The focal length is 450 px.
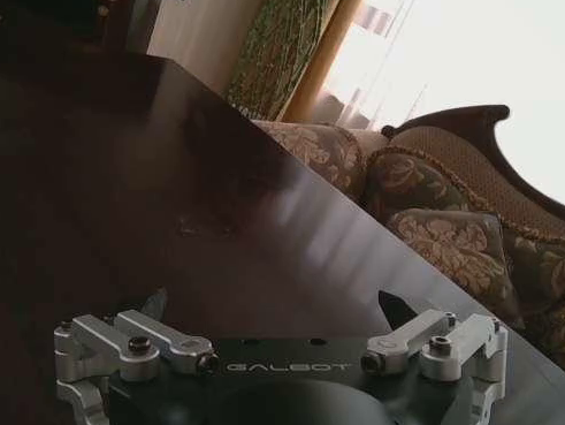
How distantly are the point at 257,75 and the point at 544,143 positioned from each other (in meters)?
1.294

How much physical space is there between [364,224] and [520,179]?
1239 millimetres

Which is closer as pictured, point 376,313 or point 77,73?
point 376,313

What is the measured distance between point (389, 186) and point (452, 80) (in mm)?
995

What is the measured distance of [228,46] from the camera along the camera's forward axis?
107.16 inches

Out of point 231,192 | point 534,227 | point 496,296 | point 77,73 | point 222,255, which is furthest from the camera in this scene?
point 534,227

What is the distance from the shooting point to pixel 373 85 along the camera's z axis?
2.457 m

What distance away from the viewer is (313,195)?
1.634 feet

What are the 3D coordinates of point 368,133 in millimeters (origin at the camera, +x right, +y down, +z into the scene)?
(324, -301, 1706)

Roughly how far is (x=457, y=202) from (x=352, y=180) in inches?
12.76

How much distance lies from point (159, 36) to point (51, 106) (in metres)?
2.174

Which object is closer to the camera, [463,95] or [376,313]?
[376,313]

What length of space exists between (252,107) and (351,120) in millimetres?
658

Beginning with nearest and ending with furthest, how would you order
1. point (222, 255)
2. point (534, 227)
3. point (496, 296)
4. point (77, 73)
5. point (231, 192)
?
point (222, 255) → point (231, 192) → point (77, 73) → point (496, 296) → point (534, 227)

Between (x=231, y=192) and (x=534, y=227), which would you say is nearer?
(x=231, y=192)

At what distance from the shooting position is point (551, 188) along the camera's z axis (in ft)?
6.406

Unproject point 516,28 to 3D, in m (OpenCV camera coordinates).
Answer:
(1.009, -0.799, 1.966)

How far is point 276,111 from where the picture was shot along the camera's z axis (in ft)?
7.287

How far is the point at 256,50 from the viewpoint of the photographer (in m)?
2.052

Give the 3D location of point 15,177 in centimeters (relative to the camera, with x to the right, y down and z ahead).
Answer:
(-19.7, -2.5, 31.5)

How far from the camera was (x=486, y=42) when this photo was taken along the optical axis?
204.8 centimetres

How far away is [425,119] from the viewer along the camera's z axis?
1688 mm

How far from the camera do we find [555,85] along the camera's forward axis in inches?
75.01
